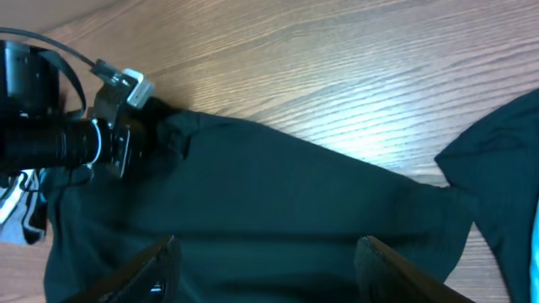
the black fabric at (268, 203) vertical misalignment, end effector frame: down: 6.0 inches
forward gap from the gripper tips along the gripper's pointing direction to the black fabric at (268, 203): 9.6 inches
